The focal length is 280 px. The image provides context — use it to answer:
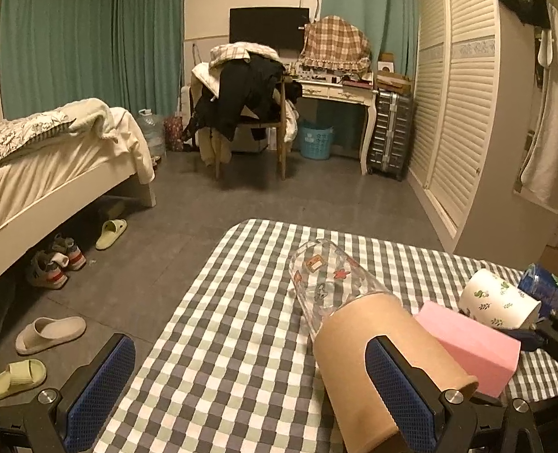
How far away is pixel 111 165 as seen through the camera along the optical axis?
110.5 cm

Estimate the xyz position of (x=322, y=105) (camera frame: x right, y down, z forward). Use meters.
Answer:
(0.418, -1.114, 2.390)

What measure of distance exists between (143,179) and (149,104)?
2.07 metres

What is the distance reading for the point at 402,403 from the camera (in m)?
0.07

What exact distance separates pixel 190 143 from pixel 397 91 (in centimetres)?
188.0

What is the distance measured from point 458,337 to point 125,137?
4.684 ft

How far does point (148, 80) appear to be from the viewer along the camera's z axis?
2.69m

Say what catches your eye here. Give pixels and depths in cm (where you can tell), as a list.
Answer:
- checked table [223,401]: 16.3 cm
- clear glass [323,282]
- brown paper cup [351,359]: 13.9 cm
- wardrobe [464,104]: 121.9 cm

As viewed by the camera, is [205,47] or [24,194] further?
[205,47]

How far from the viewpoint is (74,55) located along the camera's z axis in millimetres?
1901

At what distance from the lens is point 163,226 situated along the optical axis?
1.34 m

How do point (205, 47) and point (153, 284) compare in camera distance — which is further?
point (205, 47)

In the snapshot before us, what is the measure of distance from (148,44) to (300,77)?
6.209 ft

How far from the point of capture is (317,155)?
2443 mm

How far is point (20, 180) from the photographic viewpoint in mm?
648

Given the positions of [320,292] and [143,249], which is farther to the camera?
[143,249]

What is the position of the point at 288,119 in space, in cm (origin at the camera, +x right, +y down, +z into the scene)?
(7.3, -69.3, 173.3)

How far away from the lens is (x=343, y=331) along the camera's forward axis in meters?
0.16
